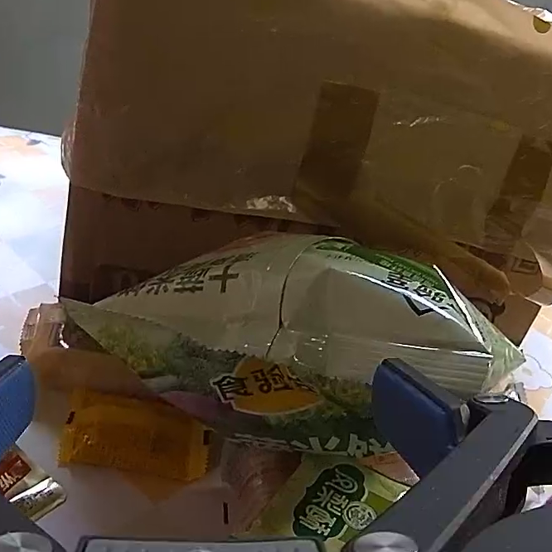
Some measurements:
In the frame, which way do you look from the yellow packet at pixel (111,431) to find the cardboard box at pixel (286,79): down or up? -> up
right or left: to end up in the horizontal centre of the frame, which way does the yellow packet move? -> right
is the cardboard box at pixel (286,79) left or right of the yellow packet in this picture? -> right
